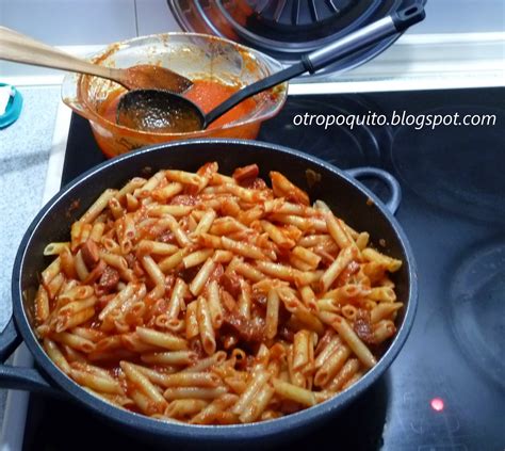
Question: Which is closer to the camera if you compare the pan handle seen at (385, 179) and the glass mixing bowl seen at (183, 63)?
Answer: The pan handle, it seems.

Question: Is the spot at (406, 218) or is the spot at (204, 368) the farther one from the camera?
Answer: The spot at (406, 218) is further.

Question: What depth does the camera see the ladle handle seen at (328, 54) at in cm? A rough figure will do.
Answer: About 87 centimetres from the camera.

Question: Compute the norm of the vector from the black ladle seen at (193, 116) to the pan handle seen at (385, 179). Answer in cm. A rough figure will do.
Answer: Around 18 centimetres, point to point.

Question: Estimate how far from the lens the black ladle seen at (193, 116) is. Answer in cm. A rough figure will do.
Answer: It's 89 centimetres away.

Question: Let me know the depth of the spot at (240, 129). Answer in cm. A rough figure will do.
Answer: Estimated at 87 centimetres.

